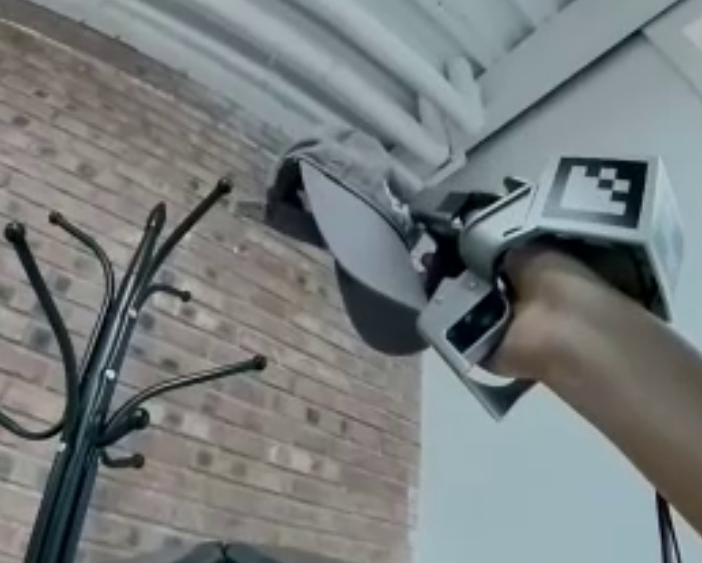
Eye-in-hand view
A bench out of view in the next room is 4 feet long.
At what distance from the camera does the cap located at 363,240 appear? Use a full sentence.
The cap located at 363,240 has a depth from the camera of 0.314 metres.
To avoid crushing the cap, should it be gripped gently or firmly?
Gently
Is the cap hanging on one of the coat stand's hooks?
No, the cap is not hanging on a hook.
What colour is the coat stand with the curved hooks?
Black
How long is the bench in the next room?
4 feet long
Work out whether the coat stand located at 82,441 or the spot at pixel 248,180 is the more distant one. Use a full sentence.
Measured from the camera, the farther of the coat stand located at 82,441 and the spot at pixel 248,180 is the spot at pixel 248,180.
